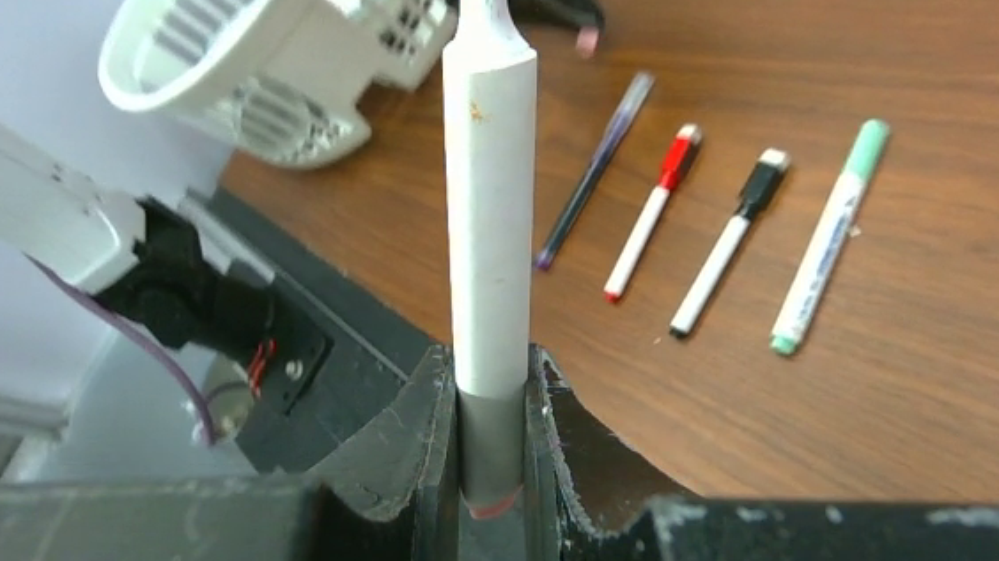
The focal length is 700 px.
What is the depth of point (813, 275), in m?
0.330
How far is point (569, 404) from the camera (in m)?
0.108
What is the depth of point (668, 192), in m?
0.402
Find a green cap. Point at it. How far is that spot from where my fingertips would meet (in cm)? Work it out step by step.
Where the fingertips would meet: at (493, 362), depth ≈ 14.9 cm
Green cap: at (861, 165), depth ≈ 33.7 cm
Ahead = object depth − fingertip depth = 33.7 − 14.9 = 18.8 cm
Right of the fingertips ≈ 17.8 cm
Down from the fingertips ≈ -7.3 cm
Straight-line distance = √(ahead² + right² + down²) = √(18.8² + 17.8² + (-7.3)²) = 26.9 cm
